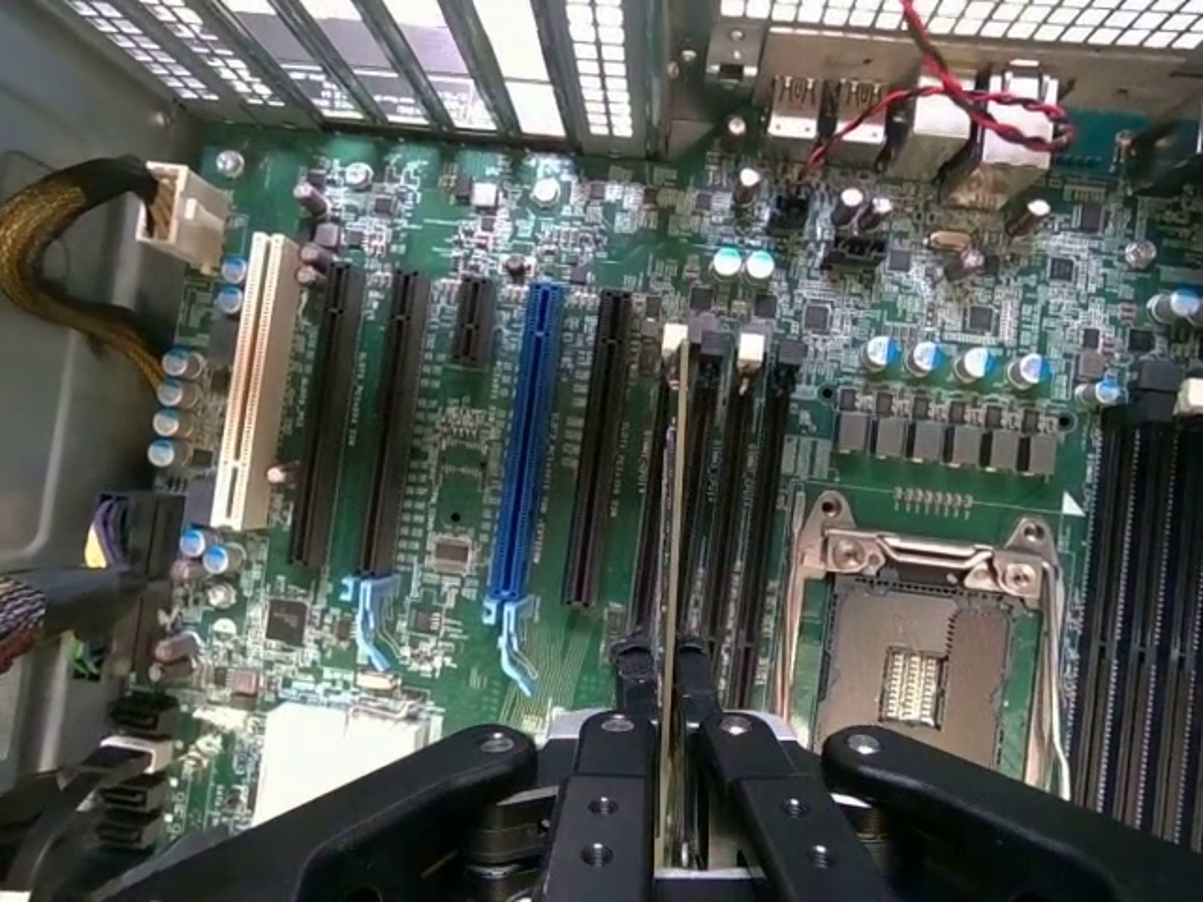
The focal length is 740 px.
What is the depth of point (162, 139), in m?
0.221
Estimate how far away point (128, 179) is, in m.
0.177
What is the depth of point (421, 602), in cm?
21.8
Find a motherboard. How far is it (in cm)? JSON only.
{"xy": [427, 474], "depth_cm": 22.0}
